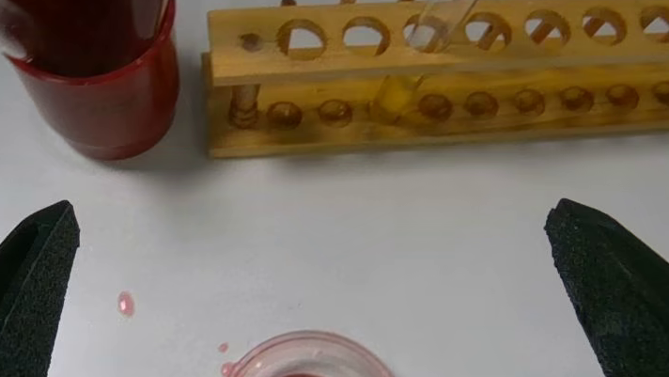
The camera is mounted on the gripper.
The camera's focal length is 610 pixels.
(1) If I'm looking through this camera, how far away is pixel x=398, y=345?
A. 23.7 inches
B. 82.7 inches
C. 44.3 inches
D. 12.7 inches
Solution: D.
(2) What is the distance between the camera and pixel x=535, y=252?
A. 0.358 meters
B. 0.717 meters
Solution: A.
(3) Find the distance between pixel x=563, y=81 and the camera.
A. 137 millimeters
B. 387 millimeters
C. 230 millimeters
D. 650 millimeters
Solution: B.
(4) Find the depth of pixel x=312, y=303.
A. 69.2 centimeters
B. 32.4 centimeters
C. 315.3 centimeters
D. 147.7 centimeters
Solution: B.
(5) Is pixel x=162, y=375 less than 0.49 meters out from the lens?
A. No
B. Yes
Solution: B.
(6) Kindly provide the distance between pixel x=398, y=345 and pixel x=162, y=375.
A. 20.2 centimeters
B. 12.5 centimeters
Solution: B.
